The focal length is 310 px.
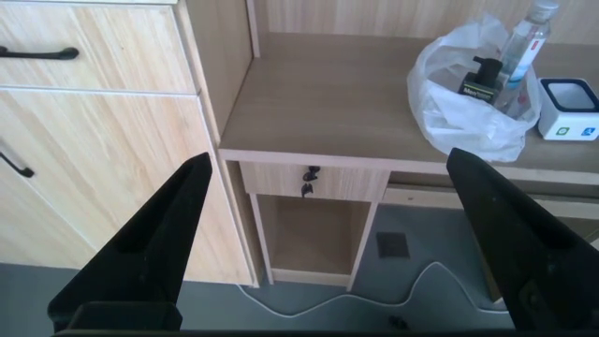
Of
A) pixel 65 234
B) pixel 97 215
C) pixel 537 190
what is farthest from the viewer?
pixel 65 234

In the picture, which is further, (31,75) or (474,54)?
(474,54)

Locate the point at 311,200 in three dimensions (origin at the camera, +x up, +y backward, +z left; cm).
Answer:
(-9.2, -100.6, -3.6)

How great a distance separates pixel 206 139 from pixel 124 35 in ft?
0.56

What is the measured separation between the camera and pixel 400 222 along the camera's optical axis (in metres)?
1.06

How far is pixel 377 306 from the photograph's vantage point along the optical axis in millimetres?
904

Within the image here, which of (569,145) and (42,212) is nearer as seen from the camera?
(569,145)

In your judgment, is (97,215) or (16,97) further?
(97,215)

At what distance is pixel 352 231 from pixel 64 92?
2.388ft

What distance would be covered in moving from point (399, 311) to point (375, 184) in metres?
0.54

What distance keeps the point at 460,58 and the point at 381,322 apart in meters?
0.71

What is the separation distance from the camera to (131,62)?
390 mm

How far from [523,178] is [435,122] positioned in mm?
179

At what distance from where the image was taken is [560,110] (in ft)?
1.61

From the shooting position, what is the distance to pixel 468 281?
95.0cm

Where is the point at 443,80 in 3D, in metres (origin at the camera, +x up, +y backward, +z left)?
(0.170, -0.570, -0.265)

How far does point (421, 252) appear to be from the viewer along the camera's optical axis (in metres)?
1.00

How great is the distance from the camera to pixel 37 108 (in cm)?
45.1

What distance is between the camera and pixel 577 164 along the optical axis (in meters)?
0.49

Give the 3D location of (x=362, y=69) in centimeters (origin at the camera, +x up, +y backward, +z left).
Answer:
(21.4, -63.8, -12.9)

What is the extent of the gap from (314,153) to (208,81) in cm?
19.1

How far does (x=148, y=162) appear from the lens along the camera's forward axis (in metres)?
0.52

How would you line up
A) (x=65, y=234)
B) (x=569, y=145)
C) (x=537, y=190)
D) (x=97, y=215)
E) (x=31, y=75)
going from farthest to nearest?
1. (x=65, y=234)
2. (x=97, y=215)
3. (x=537, y=190)
4. (x=569, y=145)
5. (x=31, y=75)
